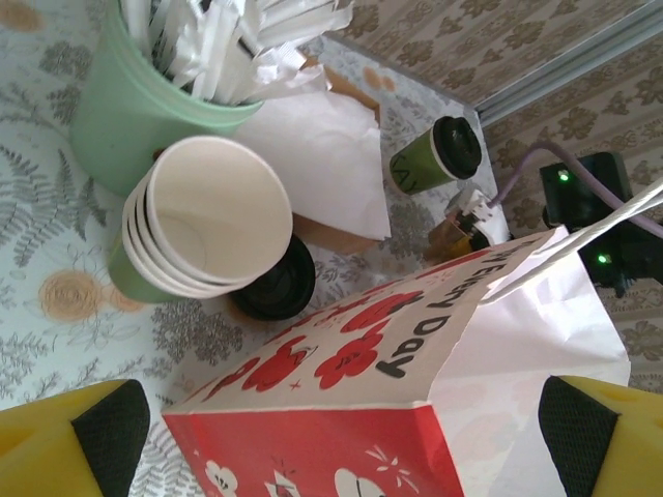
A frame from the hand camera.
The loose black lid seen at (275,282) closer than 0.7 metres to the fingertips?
yes
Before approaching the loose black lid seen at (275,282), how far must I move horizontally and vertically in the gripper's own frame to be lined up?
left by 0.062 metres, down by 0.133 metres
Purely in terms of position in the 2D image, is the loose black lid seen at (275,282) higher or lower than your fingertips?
higher
